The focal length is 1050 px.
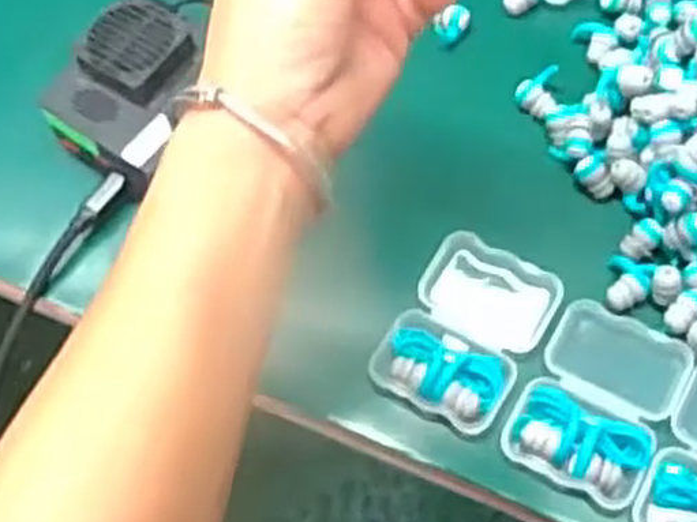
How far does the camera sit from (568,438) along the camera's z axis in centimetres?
40.1

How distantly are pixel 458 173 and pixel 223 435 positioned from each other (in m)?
0.329

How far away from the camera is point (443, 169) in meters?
0.628

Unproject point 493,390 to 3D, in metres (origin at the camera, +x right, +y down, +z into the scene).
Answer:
(0.058, 0.052, 0.418)

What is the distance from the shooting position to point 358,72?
0.350 m

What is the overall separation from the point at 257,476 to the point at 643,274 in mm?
772

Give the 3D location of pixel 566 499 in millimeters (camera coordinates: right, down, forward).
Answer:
(85, 94, 405)

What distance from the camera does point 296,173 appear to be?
1.108 feet

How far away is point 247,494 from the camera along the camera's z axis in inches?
44.58

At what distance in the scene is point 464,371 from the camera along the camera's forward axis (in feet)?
1.388

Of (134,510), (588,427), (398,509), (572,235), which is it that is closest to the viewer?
(134,510)

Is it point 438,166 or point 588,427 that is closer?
point 588,427

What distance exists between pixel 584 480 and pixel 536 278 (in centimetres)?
8.7

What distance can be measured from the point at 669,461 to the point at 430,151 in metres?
0.278

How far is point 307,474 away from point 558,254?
0.614m

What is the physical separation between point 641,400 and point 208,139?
21.1cm

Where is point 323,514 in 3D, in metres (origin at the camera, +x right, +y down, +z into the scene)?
(-0.026, 0.274, 1.134)

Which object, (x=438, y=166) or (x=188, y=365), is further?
(x=438, y=166)

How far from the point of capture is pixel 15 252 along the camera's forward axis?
0.493 meters

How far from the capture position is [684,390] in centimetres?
41.4

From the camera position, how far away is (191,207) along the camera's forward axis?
0.328 m

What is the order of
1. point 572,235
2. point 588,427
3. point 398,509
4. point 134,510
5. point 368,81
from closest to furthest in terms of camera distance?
point 134,510 < point 368,81 < point 588,427 < point 572,235 < point 398,509

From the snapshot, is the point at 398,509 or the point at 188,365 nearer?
the point at 188,365
